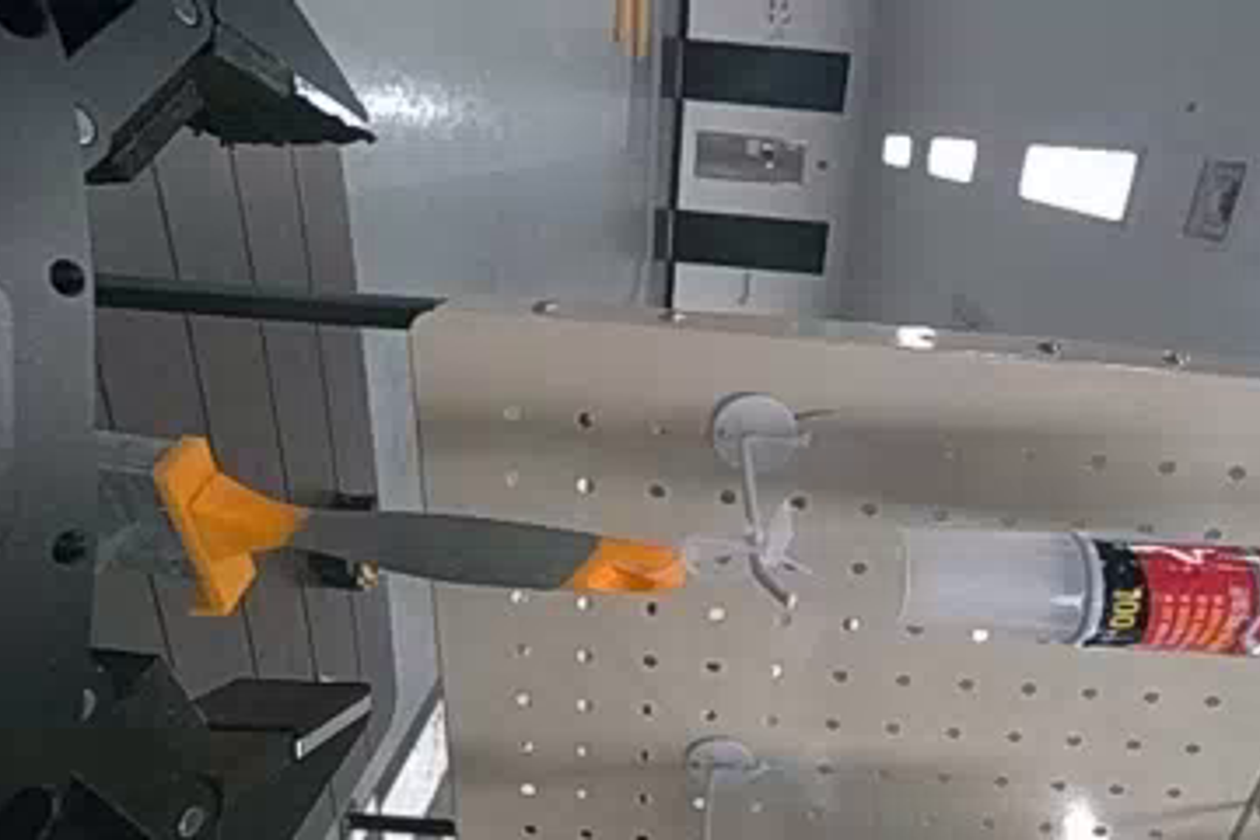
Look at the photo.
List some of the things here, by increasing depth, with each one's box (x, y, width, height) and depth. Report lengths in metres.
- orange and gray scraper: [98, 430, 588, 186]; 0.203 m
- white pegboard hook: [690, 396, 122, 213]; 0.296 m
- white pegboard hook: [686, 738, 77, 56]; 0.367 m

